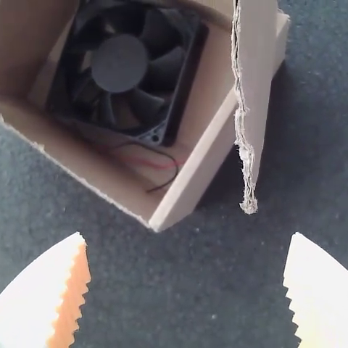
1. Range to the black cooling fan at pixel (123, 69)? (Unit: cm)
approx. 25.8 centimeters
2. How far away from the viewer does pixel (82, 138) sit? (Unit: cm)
approx. 29.3 centimeters
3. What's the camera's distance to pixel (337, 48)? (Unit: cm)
approx. 25.1 centimeters
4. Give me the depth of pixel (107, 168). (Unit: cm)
approx. 25.5 centimeters
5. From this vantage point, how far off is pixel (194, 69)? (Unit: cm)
approx. 27.1 centimeters
